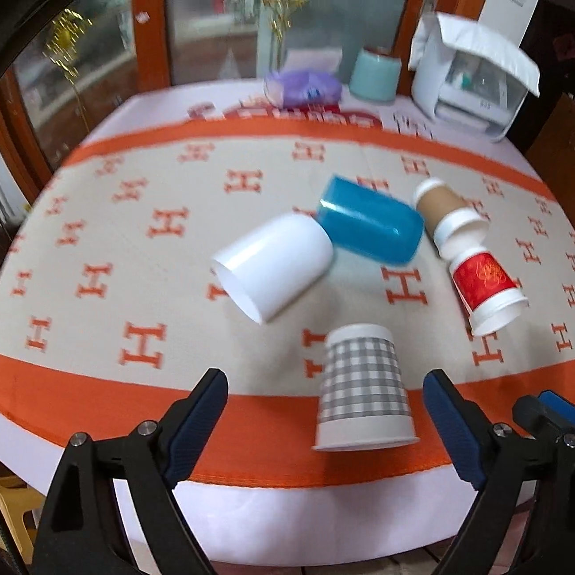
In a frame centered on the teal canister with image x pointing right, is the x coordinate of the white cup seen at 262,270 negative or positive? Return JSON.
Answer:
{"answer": "negative"}
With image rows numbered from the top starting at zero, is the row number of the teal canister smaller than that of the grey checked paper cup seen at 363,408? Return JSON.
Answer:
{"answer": "yes"}
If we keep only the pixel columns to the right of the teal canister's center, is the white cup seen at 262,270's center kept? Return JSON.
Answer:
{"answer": "no"}
